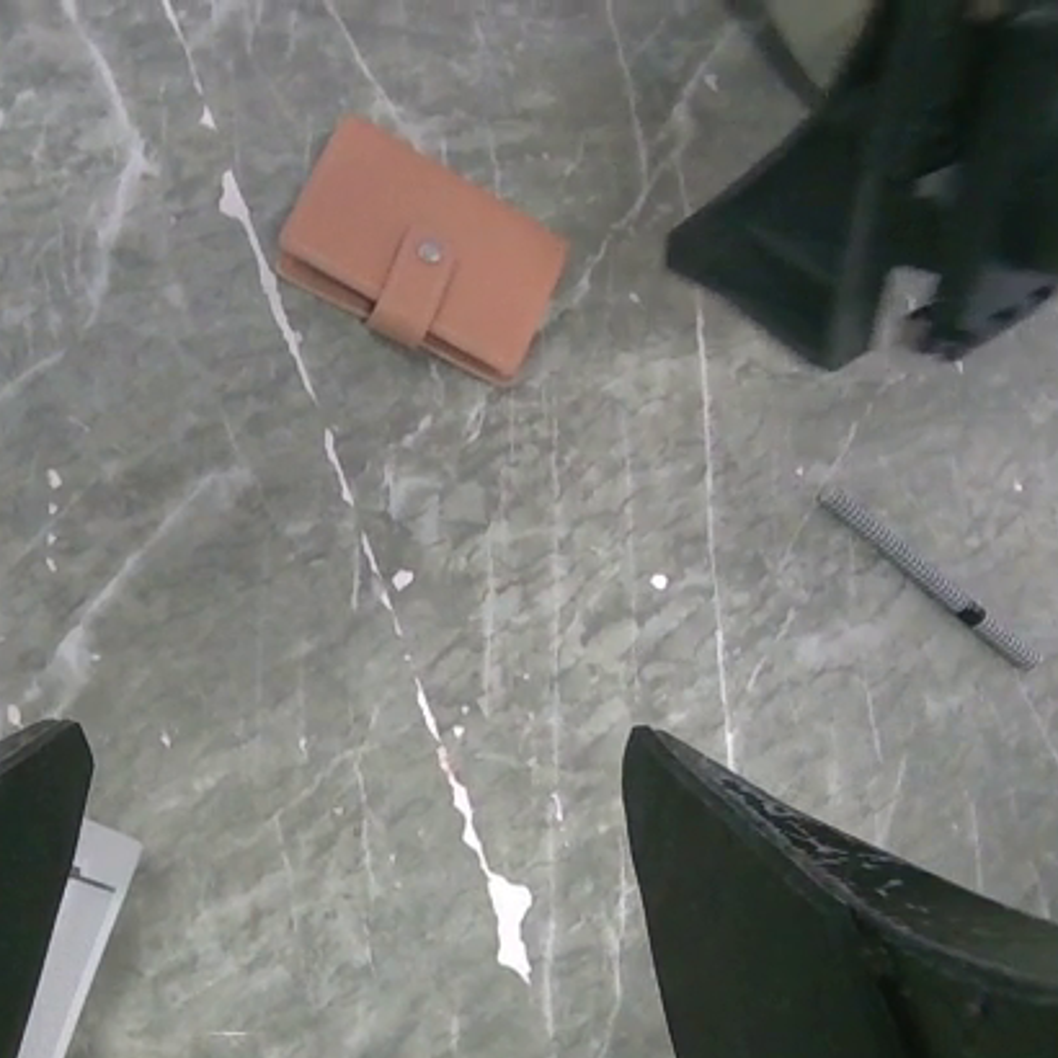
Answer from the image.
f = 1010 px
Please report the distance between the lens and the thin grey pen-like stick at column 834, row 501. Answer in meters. approx. 0.450 meters
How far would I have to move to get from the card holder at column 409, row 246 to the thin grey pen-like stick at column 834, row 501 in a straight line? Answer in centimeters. approx. 22.1 centimeters
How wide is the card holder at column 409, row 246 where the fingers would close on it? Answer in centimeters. approx. 10.5 centimeters
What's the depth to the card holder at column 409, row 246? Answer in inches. approx. 15.2 inches
